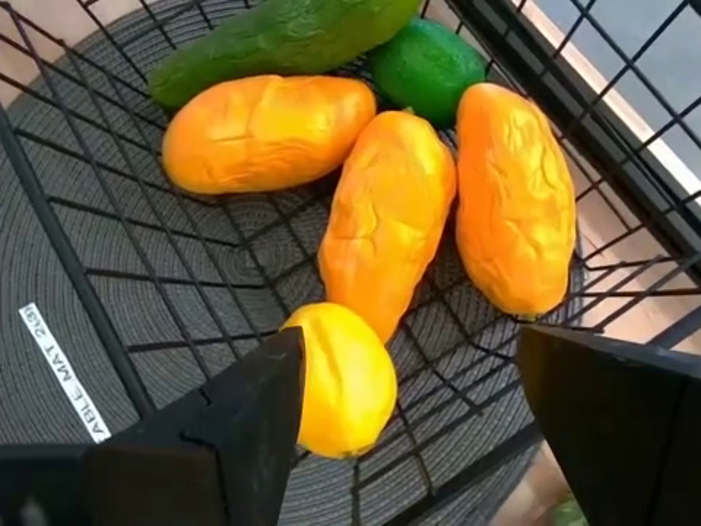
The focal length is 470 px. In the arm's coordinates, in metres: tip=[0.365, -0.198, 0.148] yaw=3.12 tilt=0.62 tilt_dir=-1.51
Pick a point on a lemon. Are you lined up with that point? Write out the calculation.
Lemon: pixel (349, 392)
Where the gripper would land if lowered straight down: (405, 369)
Gap right in the image ≈ -0.024 m
Gap up in the image ≈ -0.012 m
Image right, in the arm's axes = (cos(yaw), sin(yaw)) = (cos(3.12), sin(3.12)) = (-1.000, 0.022)
Image up, in the arm's axes = (-sin(yaw), cos(yaw)) = (-0.022, -1.000)
Move = gap right × image right + gap up × image up = -0.024 × (-1.000, 0.022) + (-0.012) × (-0.022, -1.000) = (0.024, 0.011) m
New position = tip + move = (0.365, -0.198) + (0.024, 0.011) = (0.389, -0.187) m
Length of the move = √(0.024² + 0.011²) = 0.026 m
Lined up (within 0.02 m)? 0.026 ≥ 0.02, so no
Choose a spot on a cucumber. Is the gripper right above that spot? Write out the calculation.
Cucumber: pixel (291, 37)
Where the gripper would land if lowered straight down: (405, 369)
Gap right in the image ≈ -0.055 m
Gap up in the image ≈ 0.161 m
Image right, in the arm's axes = (cos(yaw), sin(yaw)) = (cos(3.12), sin(3.12)) = (-1.000, 0.022)
Image up, in the arm's axes = (-sin(yaw), cos(yaw)) = (-0.022, -1.000)
Move = gap right × image right + gap up × image up = -0.055 × (-1.000, 0.022) + 0.161 × (-0.022, -1.000) = (0.051, -0.162) m
New position = tip + move = (0.365, -0.198) + (0.051, -0.162) = (0.416, -0.360) m
Length of the move = √(0.051² + (-0.162)²) = 0.170 m
Lined up (within 0.02 m)? 0.170 ≥ 0.02, so no
